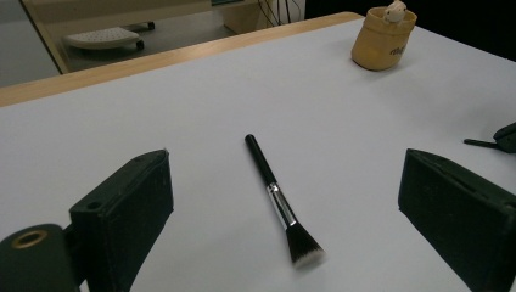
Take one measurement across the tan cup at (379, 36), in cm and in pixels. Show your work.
Physical size ≈ 7.4 cm
Edges: (362, 29), (405, 47)
Apparent size = √((405 - 362)² + (47 - 29)²) = 47 px
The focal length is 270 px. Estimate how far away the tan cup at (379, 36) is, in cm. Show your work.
Depth = focal length × physical size / apparent size = 270 × 7.4 / 47 = 42.5 cm
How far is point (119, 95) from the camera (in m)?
0.36
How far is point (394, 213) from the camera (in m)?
0.24
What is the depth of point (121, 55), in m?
1.72
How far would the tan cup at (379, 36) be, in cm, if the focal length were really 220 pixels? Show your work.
Depth = focal length × physical size / apparent size = 220 × 7.4 / 47 = 34.6 cm
